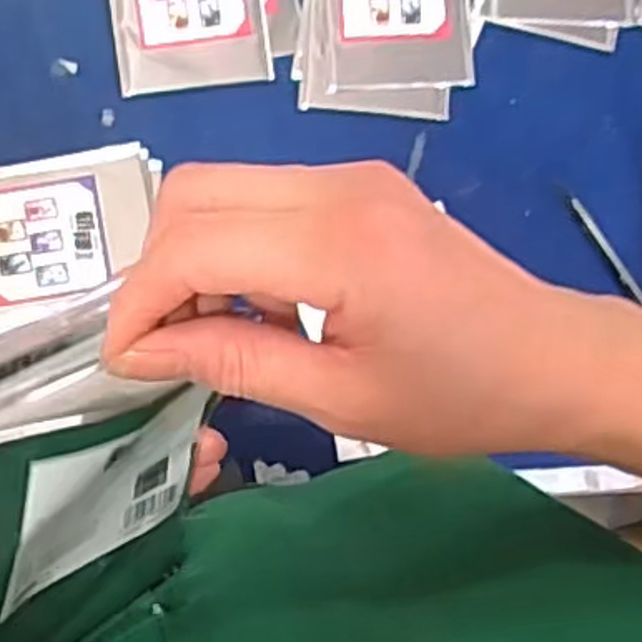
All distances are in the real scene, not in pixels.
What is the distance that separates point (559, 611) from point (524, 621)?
0.01m

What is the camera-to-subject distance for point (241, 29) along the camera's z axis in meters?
0.72

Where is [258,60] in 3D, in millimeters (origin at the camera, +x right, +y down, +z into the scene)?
(-47, -189, 719)

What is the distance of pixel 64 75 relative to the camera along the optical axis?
0.71m

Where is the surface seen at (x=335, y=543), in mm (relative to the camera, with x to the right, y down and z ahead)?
(5, 83, 360)

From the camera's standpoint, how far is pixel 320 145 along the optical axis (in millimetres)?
728

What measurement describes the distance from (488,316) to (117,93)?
0.53m

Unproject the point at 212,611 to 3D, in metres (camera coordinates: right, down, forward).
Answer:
(-0.038, 0.102, 0.332)

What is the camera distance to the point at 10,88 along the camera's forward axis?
70.4 cm

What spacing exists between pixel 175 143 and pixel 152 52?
0.224 feet

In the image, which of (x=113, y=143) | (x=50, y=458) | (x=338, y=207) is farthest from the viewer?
(x=113, y=143)

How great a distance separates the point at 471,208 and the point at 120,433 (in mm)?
512

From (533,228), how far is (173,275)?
53.9cm

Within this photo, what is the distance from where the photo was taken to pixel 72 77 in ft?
2.33

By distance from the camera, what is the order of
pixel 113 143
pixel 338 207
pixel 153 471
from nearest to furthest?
pixel 338 207 < pixel 153 471 < pixel 113 143

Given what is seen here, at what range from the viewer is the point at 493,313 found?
248mm

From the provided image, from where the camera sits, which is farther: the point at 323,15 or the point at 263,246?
the point at 323,15

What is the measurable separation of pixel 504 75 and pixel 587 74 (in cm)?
6.6

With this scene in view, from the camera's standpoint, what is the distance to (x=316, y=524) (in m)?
0.38

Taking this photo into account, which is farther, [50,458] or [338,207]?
[50,458]

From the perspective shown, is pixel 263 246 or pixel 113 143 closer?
pixel 263 246

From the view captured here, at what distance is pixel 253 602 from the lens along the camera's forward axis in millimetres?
329

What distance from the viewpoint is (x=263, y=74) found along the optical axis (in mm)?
720
